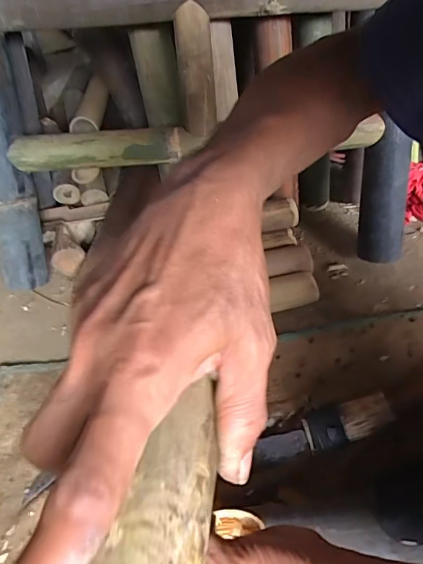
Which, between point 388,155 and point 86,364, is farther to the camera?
point 388,155

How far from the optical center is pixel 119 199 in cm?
78.4

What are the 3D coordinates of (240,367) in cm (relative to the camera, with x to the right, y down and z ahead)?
(1.3, 3.8, 19.5)

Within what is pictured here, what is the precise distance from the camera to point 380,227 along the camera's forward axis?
0.722m

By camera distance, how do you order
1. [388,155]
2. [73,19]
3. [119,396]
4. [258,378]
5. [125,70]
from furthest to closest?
[125,70] → [388,155] → [73,19] → [258,378] → [119,396]

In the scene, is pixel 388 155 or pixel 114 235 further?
pixel 114 235

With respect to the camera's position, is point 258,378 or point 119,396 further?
point 258,378

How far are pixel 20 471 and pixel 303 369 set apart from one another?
40.2cm

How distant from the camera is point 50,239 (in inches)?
34.38

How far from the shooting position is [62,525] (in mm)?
141

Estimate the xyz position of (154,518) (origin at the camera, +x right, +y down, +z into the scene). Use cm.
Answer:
(-2.0, 8.3, 16.1)

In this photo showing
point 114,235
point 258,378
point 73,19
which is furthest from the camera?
point 114,235

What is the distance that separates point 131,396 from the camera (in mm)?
164

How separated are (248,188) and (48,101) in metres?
1.064

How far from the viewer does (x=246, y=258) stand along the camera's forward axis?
7.71 inches

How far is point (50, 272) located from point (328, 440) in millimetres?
564

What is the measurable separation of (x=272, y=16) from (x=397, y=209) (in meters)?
0.374

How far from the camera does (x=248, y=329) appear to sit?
19.2cm

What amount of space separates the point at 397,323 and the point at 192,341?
59.8cm

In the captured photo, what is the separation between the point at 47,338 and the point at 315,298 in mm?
447

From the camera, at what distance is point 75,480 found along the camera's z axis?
0.483ft

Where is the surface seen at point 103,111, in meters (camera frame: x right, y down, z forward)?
(-0.252, -0.400, 0.993)

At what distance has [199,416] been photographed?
0.637ft
